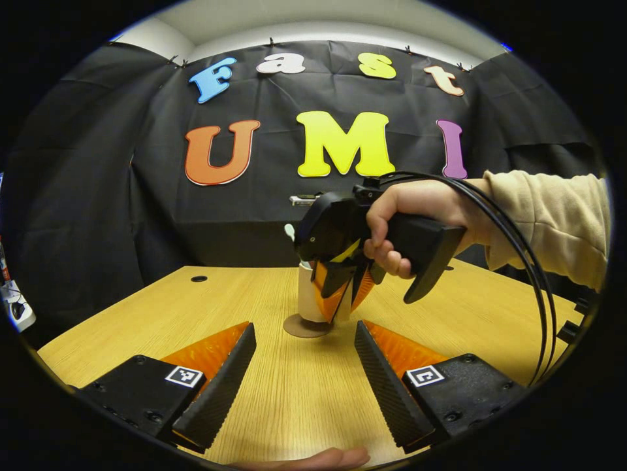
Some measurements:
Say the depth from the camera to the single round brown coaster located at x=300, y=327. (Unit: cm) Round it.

Estimated at 32 centimeters.

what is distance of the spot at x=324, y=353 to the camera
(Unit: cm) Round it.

I'd say 25 centimeters.

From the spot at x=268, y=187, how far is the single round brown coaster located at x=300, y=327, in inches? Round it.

About 20 inches, straight-line.

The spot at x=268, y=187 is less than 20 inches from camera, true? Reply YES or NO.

NO

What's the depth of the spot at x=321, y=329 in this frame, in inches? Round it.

Somewhere near 12 inches.

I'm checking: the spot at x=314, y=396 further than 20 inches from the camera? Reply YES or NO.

NO

